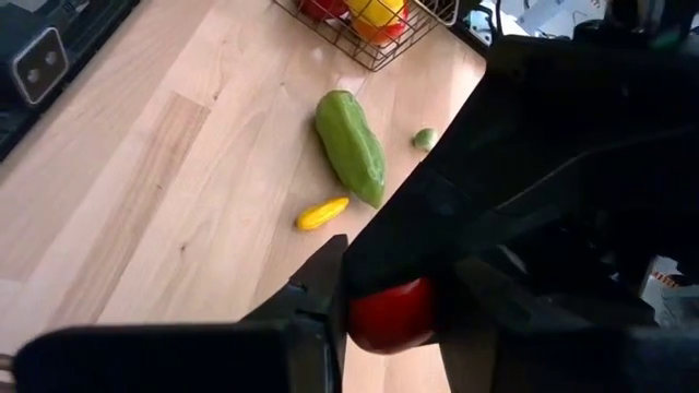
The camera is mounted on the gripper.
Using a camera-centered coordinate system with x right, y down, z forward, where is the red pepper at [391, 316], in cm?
1.0, 2.8, 8.5
